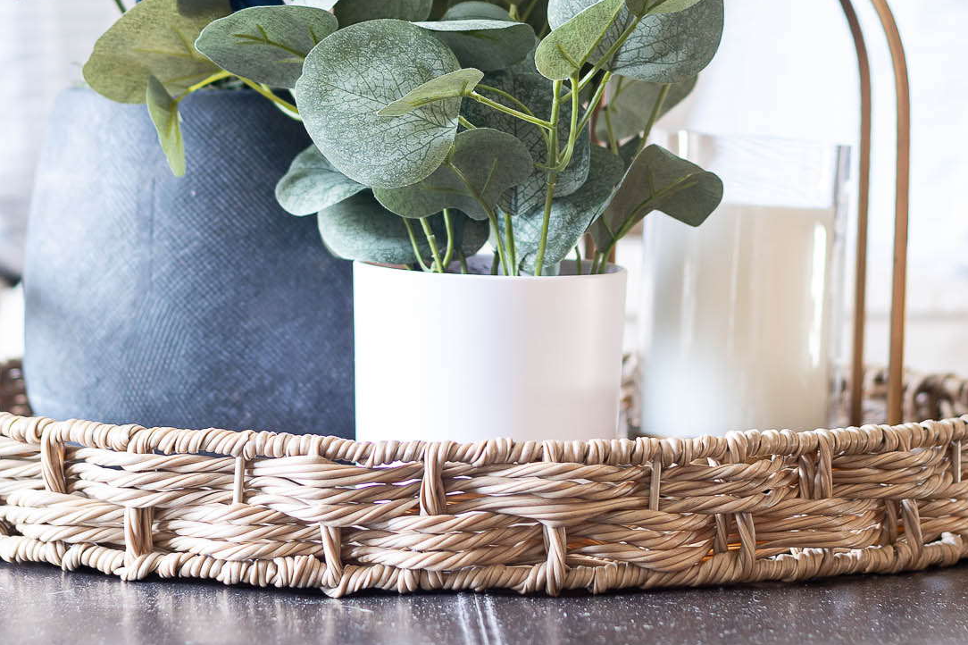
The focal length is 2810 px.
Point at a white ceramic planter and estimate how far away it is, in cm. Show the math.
Position in the image: (487, 355)
Endpoints: (357, 353), (620, 358)
Size in pixels = sqrt((620 - 357)^2 + (358 - 353)^2) = 263 px
Actual size ≈ 9.6 cm
Distance from the camera = focal length * actual size / size in pixels = 2810 * 9.6 / 263 = 102.6 cm
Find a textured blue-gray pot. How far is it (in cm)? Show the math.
Position in the image: (182, 275)
Endpoints: (54, 106), (344, 437)
Size in pixels = sqrt((344 - 54)^2 + (437 - 106)^2) = 440 px
Actual size ≈ 17.0 cm
Distance from the camera = focal length * actual size / size in pixels = 2810 * 17.0 / 440 = 108.6 cm
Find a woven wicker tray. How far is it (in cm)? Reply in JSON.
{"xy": [448, 490], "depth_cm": 97.8}
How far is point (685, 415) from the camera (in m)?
1.126
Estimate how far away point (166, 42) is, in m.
1.057
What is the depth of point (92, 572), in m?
1.016
